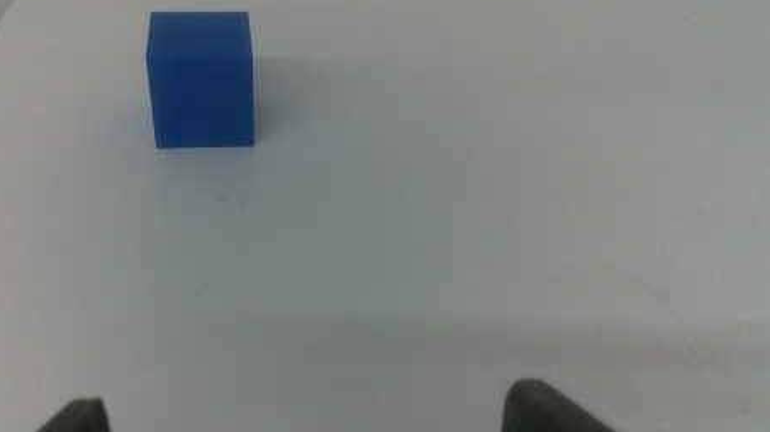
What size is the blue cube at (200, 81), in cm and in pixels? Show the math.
True span ≈ 6.9 cm
Edge pixels: (200, 12), (200, 146)
Apparent span = 146 − 12 = 134 px
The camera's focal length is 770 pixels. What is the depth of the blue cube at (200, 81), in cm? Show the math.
Distance from the camera = focal length × true span ÷ apparent span = 770 × 6.9 ÷ 134 = 39.6 cm
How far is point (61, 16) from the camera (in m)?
0.51
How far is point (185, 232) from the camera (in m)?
0.34
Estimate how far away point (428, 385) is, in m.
0.28
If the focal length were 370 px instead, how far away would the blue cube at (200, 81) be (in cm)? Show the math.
Distance from the camera = focal length × true span ÷ apparent span = 370 × 6.9 ÷ 134 = 19.1 cm
